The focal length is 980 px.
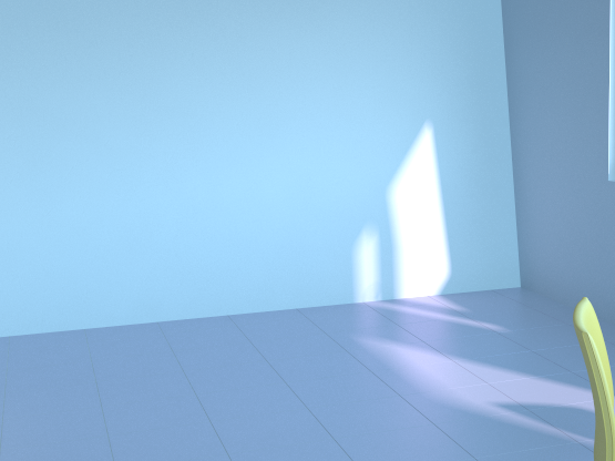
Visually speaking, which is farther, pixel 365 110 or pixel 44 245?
pixel 365 110

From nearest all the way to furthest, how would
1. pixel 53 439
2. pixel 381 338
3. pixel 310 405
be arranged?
pixel 53 439, pixel 310 405, pixel 381 338

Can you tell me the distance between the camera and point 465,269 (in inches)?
225

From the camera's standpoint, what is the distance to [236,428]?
3668 millimetres

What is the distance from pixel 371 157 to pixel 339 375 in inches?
65.7

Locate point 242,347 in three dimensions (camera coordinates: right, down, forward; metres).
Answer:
(-0.32, 0.57, 4.77)

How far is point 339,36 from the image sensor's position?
18.0ft

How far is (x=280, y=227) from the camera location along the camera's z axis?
543 centimetres

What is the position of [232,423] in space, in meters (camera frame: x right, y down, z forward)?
(-0.29, 0.74, 3.72)

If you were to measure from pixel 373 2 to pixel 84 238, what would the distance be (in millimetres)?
2065

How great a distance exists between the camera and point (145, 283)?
531cm

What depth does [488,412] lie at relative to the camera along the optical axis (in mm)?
3712

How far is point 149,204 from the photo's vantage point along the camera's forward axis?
525 centimetres

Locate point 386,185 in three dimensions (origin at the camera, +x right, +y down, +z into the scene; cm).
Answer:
(44, -25, 557)

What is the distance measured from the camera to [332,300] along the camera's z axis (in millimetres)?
5554

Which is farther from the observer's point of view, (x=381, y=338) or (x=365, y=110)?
(x=365, y=110)

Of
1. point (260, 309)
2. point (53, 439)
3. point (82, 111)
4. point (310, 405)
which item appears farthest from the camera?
point (260, 309)

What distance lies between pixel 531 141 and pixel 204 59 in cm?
187

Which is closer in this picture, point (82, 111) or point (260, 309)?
point (82, 111)

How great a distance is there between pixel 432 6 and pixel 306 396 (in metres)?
2.65

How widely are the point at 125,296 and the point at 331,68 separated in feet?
5.55

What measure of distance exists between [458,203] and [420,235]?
0.30m

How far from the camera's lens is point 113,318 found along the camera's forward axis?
5.30 m
